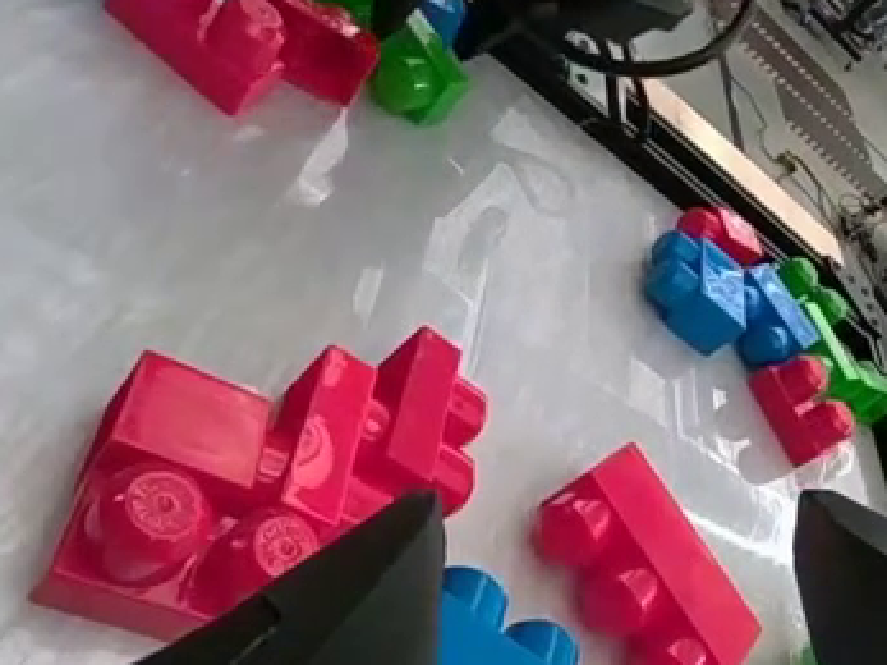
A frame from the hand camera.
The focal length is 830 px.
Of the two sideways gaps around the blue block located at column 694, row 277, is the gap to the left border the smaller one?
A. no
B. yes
A
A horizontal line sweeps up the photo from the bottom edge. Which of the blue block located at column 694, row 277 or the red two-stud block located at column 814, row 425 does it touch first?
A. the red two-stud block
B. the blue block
A
